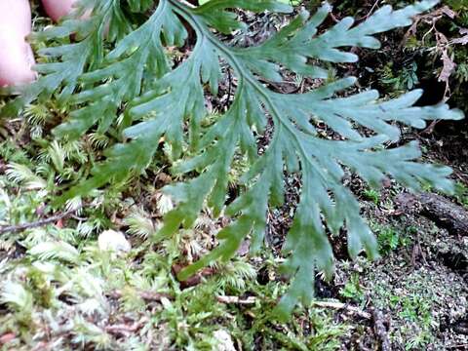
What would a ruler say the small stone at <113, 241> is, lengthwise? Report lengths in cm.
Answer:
1.6 centimeters.
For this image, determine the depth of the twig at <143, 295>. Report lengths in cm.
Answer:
36.9 centimeters.
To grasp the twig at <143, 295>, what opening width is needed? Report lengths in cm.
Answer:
0.4 centimeters.
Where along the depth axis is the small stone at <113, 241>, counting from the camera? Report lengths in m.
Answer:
0.386 meters.
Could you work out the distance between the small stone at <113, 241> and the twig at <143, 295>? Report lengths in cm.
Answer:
3.3 centimeters.
